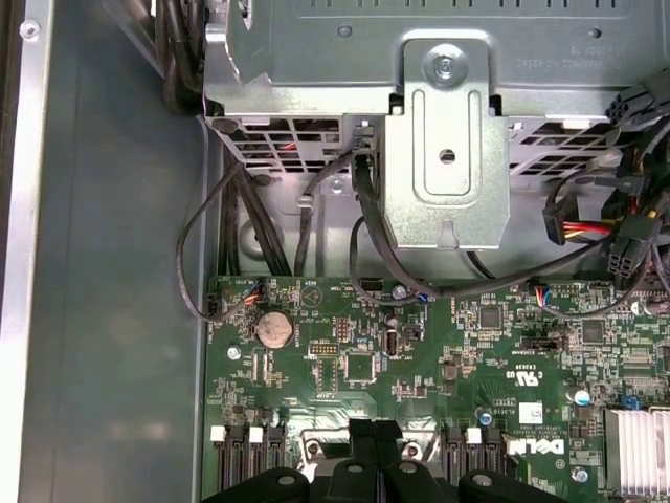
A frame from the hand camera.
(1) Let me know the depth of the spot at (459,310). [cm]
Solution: 23.7
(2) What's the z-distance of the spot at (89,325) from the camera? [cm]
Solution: 13.2
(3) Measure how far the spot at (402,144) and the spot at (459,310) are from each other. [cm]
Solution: 11.5
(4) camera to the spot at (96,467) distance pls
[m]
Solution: 0.136
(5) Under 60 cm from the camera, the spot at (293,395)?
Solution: yes
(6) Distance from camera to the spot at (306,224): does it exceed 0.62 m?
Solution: no
